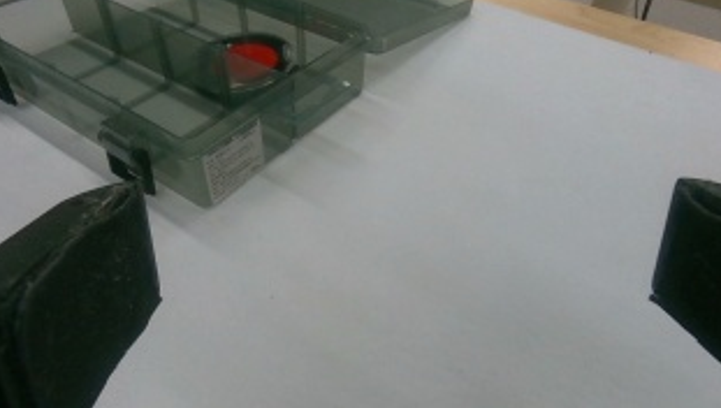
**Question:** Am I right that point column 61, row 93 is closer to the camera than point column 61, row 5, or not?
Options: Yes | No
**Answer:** Yes

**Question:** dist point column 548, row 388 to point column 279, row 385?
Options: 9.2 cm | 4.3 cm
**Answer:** 9.2 cm

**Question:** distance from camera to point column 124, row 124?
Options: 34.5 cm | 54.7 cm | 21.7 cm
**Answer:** 21.7 cm

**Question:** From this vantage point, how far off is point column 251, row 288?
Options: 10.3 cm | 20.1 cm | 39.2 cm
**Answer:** 20.1 cm

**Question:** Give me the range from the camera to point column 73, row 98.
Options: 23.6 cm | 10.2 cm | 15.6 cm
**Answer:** 23.6 cm

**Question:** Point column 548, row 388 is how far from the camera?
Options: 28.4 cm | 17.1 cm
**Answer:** 17.1 cm

